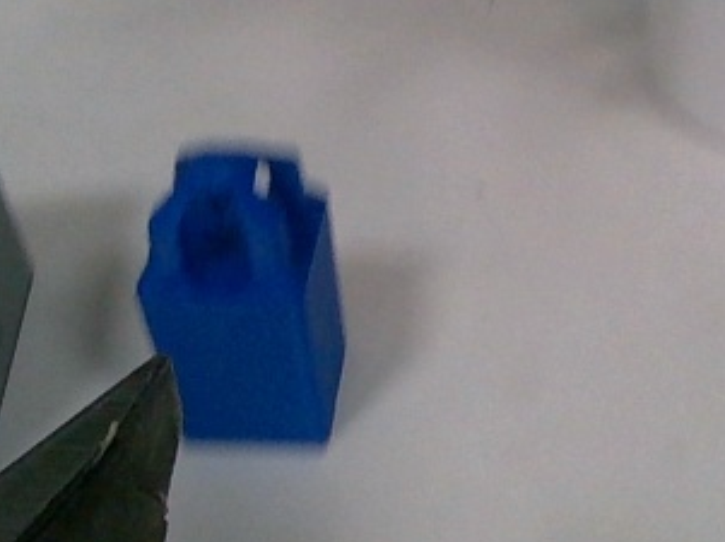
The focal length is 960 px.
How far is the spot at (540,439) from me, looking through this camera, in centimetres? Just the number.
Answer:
30.9
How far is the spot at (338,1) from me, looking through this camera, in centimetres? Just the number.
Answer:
53.8
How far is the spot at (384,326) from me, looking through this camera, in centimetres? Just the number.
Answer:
35.1
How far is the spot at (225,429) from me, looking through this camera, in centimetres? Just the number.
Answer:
31.3
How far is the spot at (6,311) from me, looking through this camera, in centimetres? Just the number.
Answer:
35.1
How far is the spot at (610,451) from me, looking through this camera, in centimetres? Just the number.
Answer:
30.3
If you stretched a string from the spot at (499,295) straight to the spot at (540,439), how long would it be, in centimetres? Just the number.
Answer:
6.6
